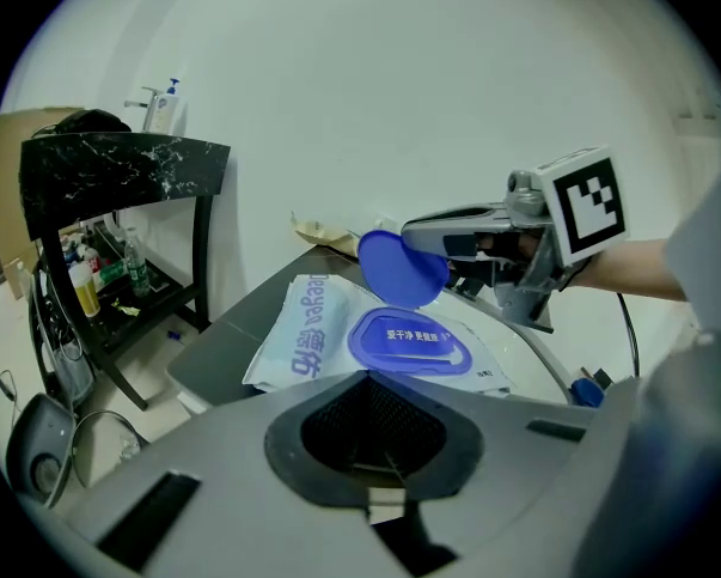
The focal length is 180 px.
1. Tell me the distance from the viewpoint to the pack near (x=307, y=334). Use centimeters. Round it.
10 cm
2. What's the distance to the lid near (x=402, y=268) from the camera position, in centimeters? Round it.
19 cm
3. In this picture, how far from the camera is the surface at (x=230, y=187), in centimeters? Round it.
44 cm
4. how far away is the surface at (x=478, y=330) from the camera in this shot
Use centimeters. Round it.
42 cm
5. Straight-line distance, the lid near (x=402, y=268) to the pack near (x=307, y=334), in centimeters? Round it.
12 cm
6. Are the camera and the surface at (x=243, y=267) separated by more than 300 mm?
Yes
